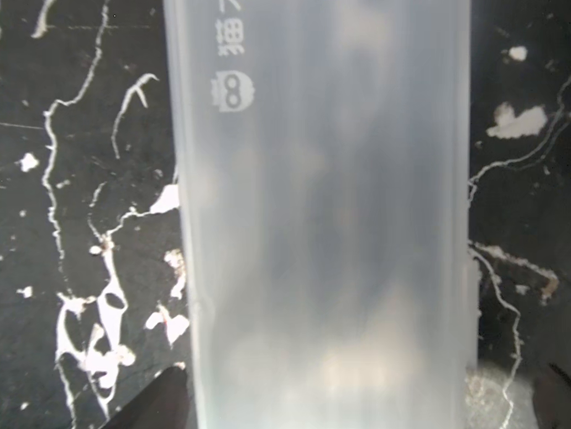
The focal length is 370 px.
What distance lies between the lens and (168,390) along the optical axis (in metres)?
0.10

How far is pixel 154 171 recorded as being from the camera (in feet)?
0.41

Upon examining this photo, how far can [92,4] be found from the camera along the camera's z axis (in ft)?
0.40

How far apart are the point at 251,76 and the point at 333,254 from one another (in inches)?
2.11

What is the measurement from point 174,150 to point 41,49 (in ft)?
0.17

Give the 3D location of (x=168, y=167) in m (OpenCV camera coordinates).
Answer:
(-0.034, -0.014, 0.123)

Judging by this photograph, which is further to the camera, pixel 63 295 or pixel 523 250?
pixel 63 295

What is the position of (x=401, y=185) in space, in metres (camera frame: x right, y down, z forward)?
(0.033, -0.007, 0.100)

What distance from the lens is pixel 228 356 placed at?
128 mm

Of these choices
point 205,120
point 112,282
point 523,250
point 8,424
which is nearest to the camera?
point 523,250

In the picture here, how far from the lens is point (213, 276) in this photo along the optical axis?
0.12 m

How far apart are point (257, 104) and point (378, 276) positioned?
58 millimetres

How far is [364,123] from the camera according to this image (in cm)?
10.0

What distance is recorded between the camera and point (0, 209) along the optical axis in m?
0.15

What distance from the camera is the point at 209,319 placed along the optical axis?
0.13m

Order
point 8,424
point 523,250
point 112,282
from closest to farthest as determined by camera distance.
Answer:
point 523,250 < point 112,282 < point 8,424

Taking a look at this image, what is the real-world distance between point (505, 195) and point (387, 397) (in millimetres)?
66

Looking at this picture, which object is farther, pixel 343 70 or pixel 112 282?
pixel 112 282

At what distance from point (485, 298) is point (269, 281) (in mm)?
64

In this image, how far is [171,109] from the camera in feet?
0.39

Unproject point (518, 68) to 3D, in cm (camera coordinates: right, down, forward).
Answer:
(6.1, -3.5, 8.5)

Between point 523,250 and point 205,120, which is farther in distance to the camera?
point 205,120

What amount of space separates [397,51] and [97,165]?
9.9 centimetres
